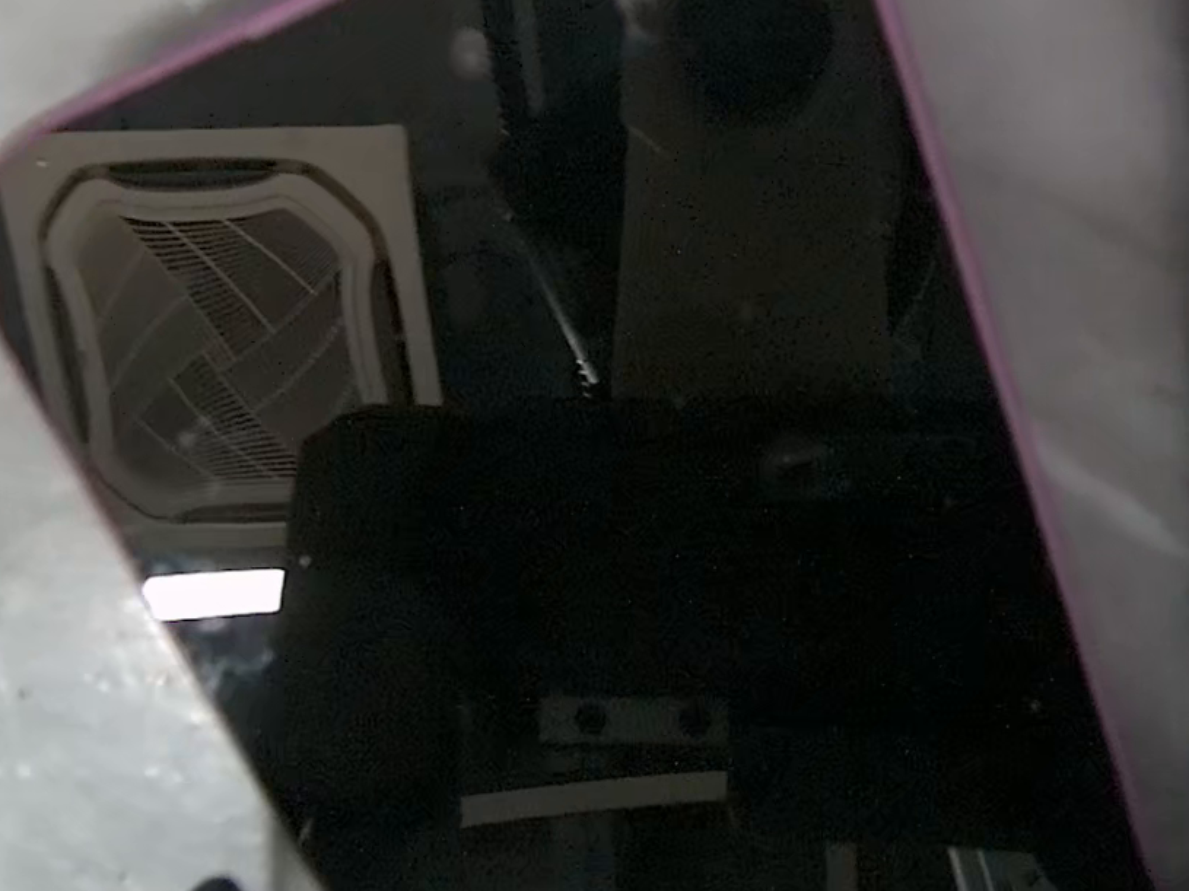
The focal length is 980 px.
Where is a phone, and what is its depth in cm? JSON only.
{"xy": [488, 296], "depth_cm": 8.2}
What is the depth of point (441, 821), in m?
0.093
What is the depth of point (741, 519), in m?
0.086
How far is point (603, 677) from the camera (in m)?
0.089
